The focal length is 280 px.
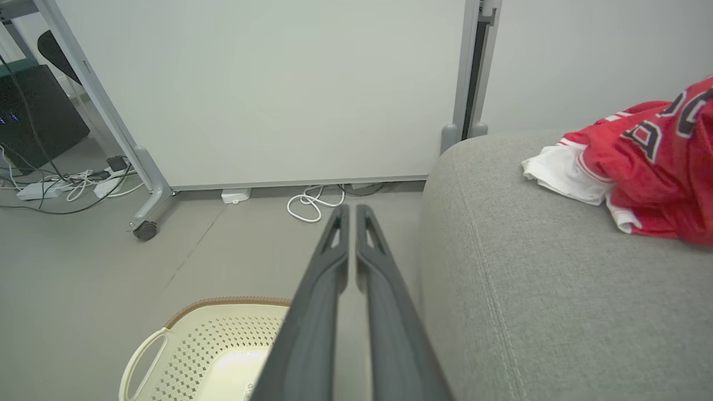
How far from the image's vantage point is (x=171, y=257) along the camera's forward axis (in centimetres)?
78.1

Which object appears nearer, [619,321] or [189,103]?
[619,321]

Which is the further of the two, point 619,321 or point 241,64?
point 241,64

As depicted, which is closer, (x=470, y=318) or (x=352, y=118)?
(x=470, y=318)

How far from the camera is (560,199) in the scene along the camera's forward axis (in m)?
0.280

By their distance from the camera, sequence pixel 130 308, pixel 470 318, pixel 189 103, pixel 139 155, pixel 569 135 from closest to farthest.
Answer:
1. pixel 470 318
2. pixel 569 135
3. pixel 130 308
4. pixel 189 103
5. pixel 139 155

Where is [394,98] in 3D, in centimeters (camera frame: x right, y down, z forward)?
(10.5, -25.5, 68.8)

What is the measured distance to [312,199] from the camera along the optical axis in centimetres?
90.7

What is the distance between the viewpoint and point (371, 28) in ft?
1.951

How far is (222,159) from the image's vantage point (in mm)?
851

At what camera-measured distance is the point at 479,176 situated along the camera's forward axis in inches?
13.95

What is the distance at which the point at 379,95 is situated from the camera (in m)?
0.685

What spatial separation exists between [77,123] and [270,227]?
1955 millimetres

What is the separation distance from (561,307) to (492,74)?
594 mm

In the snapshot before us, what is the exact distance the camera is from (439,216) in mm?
373

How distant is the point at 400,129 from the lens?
29.09 inches

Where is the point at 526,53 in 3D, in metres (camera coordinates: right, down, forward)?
(0.389, -0.327, 0.590)

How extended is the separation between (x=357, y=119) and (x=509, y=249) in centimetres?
56.0

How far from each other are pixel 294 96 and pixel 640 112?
2.156 ft

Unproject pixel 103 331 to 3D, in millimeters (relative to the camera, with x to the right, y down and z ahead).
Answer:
(-586, 312, 611)

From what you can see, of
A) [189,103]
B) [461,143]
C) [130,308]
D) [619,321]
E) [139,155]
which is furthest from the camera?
[139,155]

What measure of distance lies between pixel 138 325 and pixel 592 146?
2.928 feet
